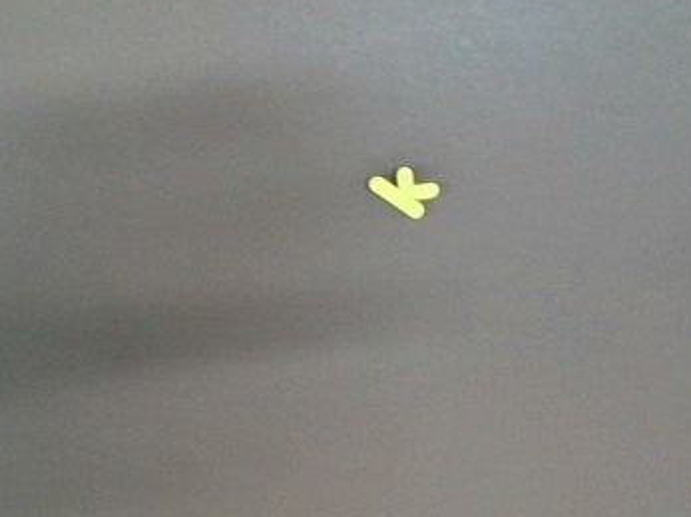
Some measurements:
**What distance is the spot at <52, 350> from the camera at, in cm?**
44.3 cm, roughly.

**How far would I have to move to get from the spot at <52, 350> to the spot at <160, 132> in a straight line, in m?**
I'd say 0.141 m.

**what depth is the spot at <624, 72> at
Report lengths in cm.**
About 41.5 cm from the camera.

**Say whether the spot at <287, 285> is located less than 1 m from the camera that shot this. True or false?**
true

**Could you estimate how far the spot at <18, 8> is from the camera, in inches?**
Approximately 15.9 in.

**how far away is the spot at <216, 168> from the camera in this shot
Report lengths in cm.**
I'd say 42.3 cm.

